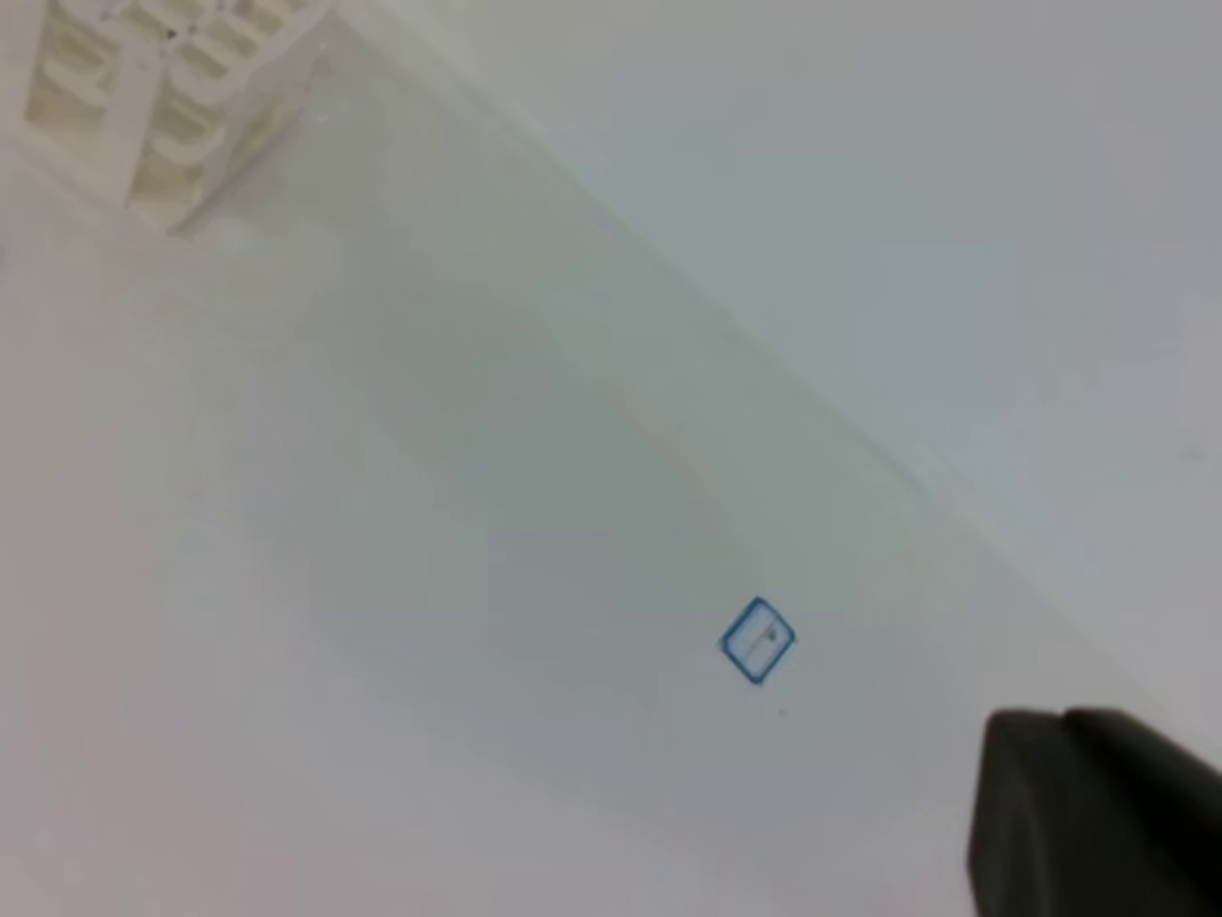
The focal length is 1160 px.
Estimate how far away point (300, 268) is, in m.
0.47
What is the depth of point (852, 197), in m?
0.53
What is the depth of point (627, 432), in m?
0.52
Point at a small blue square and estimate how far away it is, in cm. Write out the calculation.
Position in the image: (757, 639)
Edge pixels: (736, 623), (780, 659)
Size in the image = √((780 - 736)² + (659 - 623)²) = 57 px
Actual size ≈ 2.6 cm
Distance from the camera = focal length × actual size / size in the image = 1160 × 2.6 / 57 = 52.9 cm
